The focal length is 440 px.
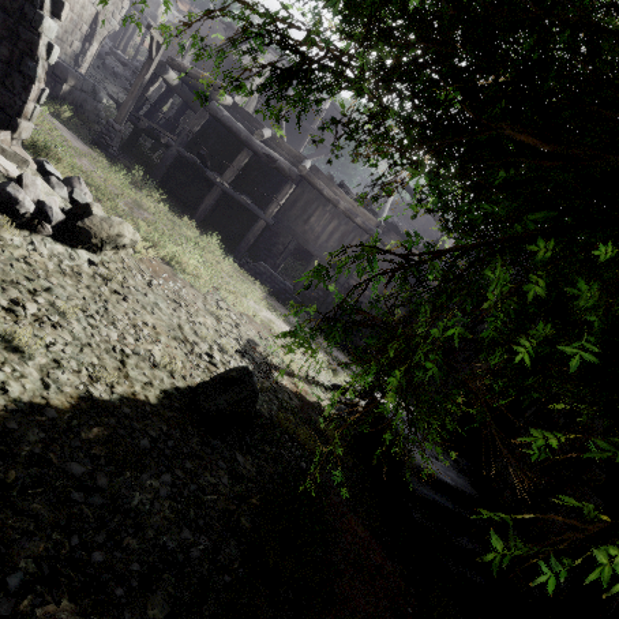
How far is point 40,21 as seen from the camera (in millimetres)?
9267

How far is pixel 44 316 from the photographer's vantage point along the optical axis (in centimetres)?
618

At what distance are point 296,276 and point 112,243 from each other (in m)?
19.0

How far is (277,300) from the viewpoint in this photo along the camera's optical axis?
18976 millimetres

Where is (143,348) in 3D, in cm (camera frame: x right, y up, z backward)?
(-284, -69, -739)

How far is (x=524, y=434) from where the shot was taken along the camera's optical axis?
33.8 ft

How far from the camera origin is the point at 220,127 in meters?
21.4

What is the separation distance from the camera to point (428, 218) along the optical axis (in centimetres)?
4168

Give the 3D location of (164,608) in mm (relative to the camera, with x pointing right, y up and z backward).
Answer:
(-1370, -2807, -3794)

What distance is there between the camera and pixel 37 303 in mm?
6379

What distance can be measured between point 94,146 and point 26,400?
14978 millimetres

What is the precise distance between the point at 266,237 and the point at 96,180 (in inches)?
402

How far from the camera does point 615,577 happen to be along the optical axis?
325 centimetres

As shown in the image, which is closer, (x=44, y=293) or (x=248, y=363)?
(x=44, y=293)

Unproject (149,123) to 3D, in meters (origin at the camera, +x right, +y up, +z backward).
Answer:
(-6.65, 7.56, -18.96)

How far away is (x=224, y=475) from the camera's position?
603 cm

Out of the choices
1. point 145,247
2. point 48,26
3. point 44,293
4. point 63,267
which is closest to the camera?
point 44,293

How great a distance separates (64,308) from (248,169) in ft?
54.0

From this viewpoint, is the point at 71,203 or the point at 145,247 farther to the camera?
the point at 145,247

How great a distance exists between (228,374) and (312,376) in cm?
586

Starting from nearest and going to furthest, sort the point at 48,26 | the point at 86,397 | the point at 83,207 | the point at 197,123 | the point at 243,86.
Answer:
the point at 243,86 → the point at 86,397 → the point at 83,207 → the point at 48,26 → the point at 197,123

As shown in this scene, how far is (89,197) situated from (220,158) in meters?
12.1

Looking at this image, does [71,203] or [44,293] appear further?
[71,203]
